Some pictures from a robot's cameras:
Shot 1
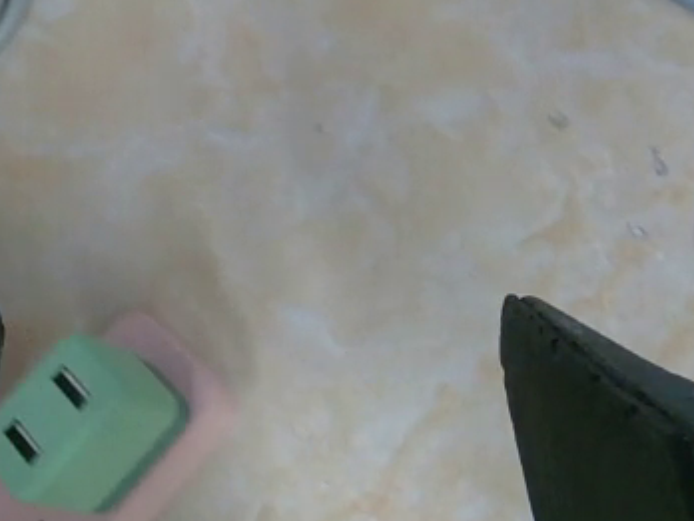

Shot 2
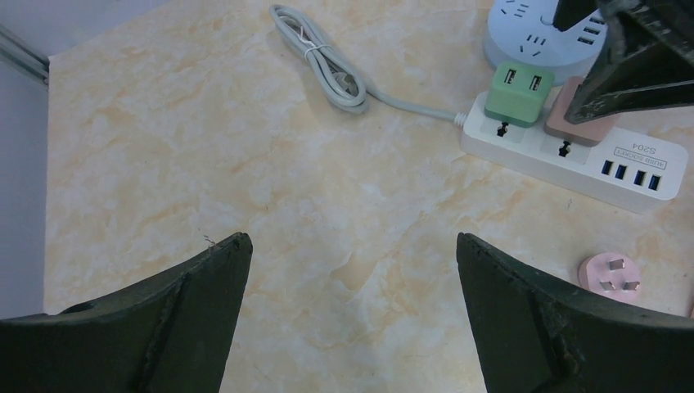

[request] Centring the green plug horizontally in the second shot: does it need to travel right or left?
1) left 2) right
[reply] 1
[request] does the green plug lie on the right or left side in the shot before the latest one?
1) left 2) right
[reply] 1
